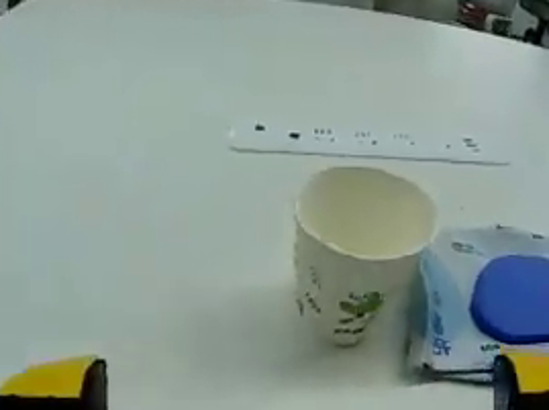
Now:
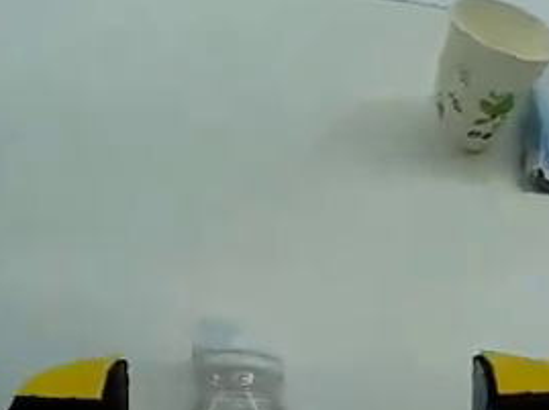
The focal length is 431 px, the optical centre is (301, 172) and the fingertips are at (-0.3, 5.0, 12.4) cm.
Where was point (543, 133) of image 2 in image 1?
[432, 312]
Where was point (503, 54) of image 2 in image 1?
[353, 257]
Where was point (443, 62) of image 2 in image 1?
[297, 257]
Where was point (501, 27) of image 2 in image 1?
[356, 218]
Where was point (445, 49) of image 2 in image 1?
[297, 243]
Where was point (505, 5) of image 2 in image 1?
[373, 172]
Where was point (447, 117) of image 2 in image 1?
[308, 315]
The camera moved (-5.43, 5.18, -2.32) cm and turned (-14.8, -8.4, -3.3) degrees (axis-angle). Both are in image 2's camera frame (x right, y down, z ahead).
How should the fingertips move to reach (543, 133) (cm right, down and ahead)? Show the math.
In image 1: (432, 312)
Lens distortion: too large to triangulate
Depth by eye ≈ 25.5 cm
Right of the camera ≈ 16.2 cm
Down from the camera ≈ -2.6 cm
Offset = (right, down, depth) − fingertips = (16.2, -2.6, 25.5) − (-0.3, 5.0, 12.4) = (16.5, -7.6, 13.1) cm
Would closing now pinch that exact spot? no
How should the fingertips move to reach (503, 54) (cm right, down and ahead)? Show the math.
In image 1: (353, 257)
Lens distortion: too large to triangulate
Depth by eye ≈ 19.8 cm
Right of the camera ≈ 10.4 cm
Down from the camera ≈ -6.1 cm
Offset = (right, down, depth) − fingertips = (10.4, -6.1, 19.8) − (-0.3, 5.0, 12.4) = (10.7, -11.1, 7.4) cm
Would closing now pinch that exact spot? no
